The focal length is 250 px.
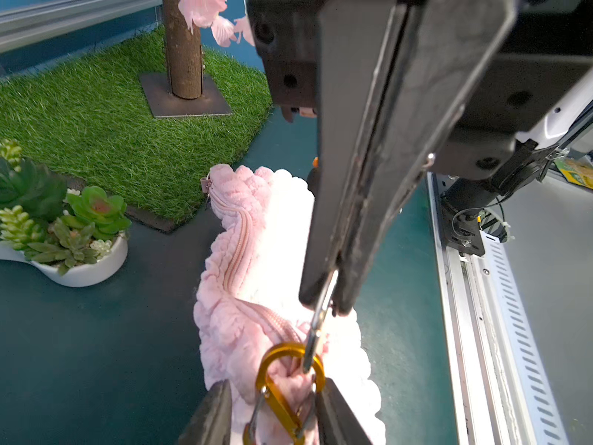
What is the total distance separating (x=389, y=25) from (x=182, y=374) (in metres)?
0.25

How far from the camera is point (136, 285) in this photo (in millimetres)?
238

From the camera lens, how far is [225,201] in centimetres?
20.1

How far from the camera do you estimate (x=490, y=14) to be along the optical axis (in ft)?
0.20

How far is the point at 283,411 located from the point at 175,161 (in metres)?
0.34

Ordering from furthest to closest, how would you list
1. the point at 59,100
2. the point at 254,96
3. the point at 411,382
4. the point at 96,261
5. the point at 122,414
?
the point at 254,96 → the point at 59,100 → the point at 411,382 → the point at 96,261 → the point at 122,414

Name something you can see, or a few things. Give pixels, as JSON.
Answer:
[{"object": "ring", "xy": [316, 335]}, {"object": "gold clip", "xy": [280, 385]}]

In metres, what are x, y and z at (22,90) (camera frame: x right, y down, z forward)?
(-0.396, -0.179, 0.336)

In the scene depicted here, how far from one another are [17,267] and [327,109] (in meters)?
0.32

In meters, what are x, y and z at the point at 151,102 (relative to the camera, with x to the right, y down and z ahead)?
(-0.244, -0.187, 0.407)

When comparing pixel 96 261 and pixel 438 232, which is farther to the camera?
pixel 438 232

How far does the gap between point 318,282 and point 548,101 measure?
8.2cm

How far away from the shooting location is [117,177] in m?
0.30

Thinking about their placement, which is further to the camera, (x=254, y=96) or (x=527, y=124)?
(x=254, y=96)

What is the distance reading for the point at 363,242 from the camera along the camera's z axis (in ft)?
0.23

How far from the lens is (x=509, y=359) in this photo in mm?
319

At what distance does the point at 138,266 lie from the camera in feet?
0.82

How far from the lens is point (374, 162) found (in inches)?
2.69
